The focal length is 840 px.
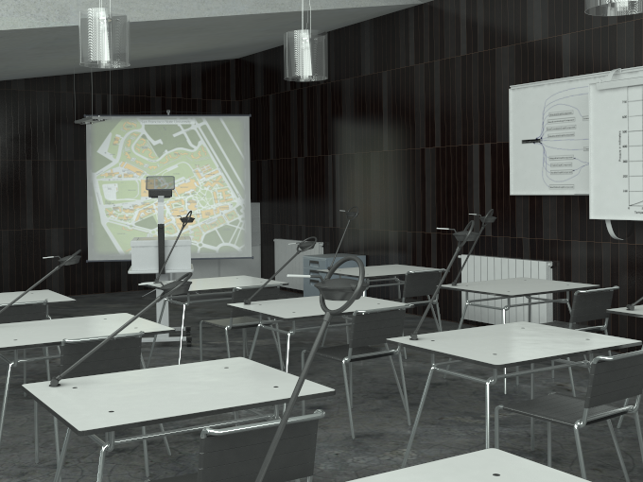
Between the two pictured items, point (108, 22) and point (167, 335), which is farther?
point (167, 335)

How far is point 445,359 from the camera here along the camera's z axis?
262 inches

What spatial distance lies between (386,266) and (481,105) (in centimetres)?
187

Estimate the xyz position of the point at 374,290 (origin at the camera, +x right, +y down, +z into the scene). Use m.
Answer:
(0.60, 0.55, 9.51)

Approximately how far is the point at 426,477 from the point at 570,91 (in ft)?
18.6

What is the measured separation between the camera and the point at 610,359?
10.7 ft

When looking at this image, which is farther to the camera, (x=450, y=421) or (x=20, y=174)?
(x=20, y=174)

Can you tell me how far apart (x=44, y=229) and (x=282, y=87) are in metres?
3.57

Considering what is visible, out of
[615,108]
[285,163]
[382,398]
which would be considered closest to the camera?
[382,398]

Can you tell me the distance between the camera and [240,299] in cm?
568

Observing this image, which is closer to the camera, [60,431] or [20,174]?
[60,431]

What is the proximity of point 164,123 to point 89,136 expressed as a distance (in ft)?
3.02

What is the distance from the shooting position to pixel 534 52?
24.4ft

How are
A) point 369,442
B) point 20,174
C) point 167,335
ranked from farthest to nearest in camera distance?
1. point 20,174
2. point 167,335
3. point 369,442

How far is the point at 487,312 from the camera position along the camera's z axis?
7.97 metres

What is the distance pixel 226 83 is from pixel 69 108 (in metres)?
2.33

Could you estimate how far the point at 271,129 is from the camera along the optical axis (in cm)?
1122

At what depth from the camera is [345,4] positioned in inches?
318

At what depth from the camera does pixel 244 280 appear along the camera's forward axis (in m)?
6.43

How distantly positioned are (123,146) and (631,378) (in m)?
7.81

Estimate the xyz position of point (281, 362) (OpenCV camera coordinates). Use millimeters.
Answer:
(-284, 850, 5921)

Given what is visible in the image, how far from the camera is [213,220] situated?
10.4 metres

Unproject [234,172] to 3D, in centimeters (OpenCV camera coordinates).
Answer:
(-109, -86, 1039)
